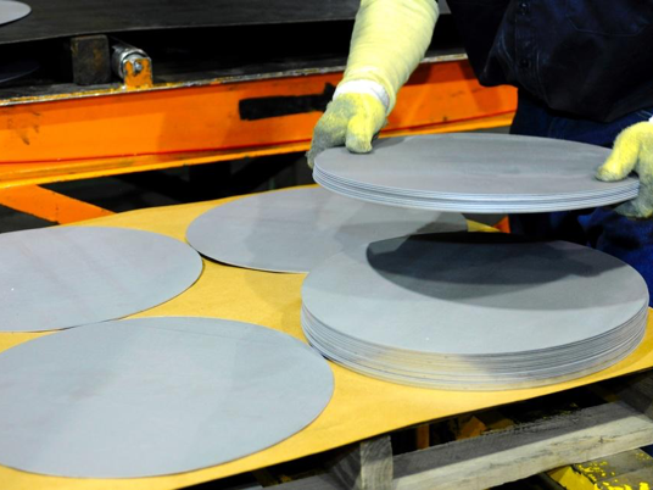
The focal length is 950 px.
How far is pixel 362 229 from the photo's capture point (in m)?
2.31

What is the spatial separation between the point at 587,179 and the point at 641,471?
522 millimetres

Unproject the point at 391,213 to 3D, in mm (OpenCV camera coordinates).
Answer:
(165, -79, 2418)

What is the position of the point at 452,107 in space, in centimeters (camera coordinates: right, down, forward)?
(43, -47, 329)

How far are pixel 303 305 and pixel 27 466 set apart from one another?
1.95 feet

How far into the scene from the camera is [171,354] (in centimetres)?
168

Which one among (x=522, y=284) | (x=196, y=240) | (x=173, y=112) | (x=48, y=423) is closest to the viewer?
(x=48, y=423)

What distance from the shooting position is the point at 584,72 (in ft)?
7.52

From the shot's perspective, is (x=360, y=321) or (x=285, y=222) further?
(x=285, y=222)

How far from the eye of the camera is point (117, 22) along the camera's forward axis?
10.1 ft

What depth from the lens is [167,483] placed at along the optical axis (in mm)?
1357

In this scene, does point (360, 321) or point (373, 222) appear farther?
point (373, 222)

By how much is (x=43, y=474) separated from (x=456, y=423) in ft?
3.13

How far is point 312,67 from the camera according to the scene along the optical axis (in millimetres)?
3066

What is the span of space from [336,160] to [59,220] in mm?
1240

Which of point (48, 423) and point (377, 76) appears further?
point (377, 76)

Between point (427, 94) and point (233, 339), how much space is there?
170 centimetres

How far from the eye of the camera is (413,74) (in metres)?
3.18

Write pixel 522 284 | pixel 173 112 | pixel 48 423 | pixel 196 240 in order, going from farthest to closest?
pixel 173 112 → pixel 196 240 → pixel 522 284 → pixel 48 423

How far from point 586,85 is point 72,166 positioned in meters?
1.46

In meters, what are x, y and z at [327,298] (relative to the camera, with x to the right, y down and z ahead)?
(0.00, 0.10, 1.78)

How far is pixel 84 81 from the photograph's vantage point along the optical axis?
280 cm

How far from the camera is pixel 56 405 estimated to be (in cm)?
152
